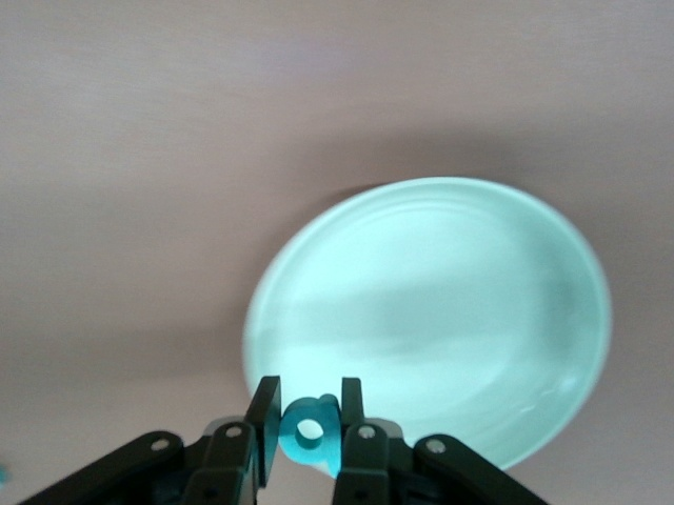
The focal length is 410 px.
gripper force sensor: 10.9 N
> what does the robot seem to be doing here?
it seems to be placing a small blue ring-shaped object onto a plate.
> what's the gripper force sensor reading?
10.9 N
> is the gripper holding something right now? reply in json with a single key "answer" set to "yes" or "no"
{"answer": "yes"}
> From the viewpoint of this shot, is the green plate near (431, 316) under 10 cm away?
no
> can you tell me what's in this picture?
a black gripper holds a small blue piece with a round hole in it, near a pale mint-green plate on a plain greyish-beige surface.
